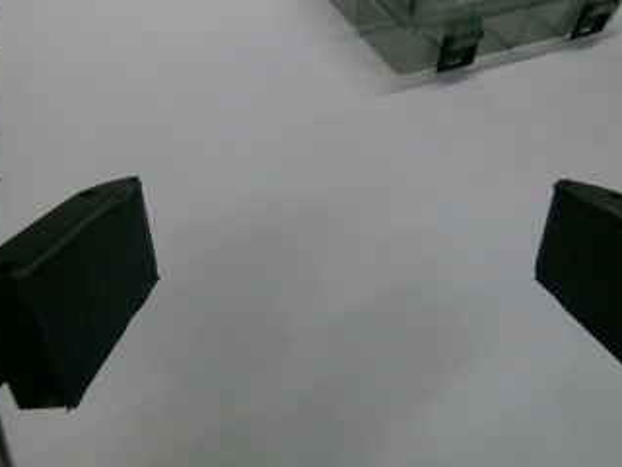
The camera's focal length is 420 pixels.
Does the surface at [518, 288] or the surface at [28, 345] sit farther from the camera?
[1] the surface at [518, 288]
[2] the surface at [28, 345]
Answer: 1
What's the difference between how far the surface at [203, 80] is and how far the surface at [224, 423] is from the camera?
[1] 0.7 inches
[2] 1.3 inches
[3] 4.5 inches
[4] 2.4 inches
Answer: 3
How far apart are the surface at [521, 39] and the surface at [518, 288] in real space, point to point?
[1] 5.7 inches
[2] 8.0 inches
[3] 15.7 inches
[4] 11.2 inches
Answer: 2
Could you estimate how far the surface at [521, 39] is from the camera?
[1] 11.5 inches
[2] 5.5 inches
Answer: 1
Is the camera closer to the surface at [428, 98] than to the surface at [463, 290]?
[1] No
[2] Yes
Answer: 1
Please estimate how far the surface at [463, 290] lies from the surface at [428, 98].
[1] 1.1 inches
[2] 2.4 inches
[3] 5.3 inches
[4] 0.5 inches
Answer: 3
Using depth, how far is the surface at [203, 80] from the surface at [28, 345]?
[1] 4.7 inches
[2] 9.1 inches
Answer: 2
